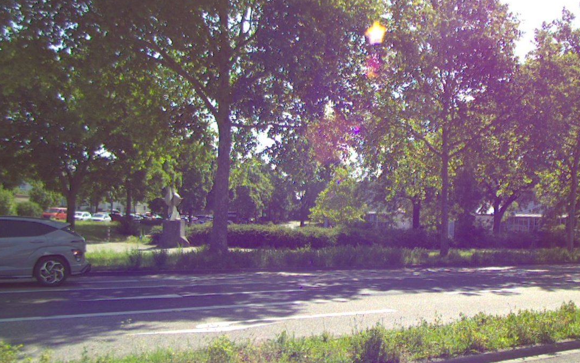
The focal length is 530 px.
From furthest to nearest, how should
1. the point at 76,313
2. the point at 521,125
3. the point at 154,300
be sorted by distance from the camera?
the point at 521,125 → the point at 154,300 → the point at 76,313

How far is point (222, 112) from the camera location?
19.3m

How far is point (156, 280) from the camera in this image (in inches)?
509

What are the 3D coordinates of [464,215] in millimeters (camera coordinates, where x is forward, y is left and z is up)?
(37580, -12632, -2335)

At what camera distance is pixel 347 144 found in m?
25.0

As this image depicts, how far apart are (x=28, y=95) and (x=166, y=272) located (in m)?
21.8

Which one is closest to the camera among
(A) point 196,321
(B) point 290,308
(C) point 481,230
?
(A) point 196,321

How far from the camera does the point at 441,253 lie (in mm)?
25135

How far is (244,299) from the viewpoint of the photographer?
32.9 feet

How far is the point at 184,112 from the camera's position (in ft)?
60.0

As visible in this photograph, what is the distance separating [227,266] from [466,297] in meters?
8.59

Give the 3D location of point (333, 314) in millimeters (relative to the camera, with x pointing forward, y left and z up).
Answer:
(8490, -725, -2098)

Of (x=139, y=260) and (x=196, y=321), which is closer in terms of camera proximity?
(x=196, y=321)

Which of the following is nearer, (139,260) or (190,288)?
(190,288)

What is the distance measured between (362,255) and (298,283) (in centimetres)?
848

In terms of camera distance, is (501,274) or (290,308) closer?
(290,308)

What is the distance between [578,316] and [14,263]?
11.4 meters

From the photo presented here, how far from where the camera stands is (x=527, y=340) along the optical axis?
642 centimetres

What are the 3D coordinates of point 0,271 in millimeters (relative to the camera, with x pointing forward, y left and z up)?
(11836, 6345, -1926)

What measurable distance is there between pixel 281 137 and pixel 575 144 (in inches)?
760

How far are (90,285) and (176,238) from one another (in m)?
18.1

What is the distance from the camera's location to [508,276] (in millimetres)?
16014

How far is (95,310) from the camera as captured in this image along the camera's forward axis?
8.51m
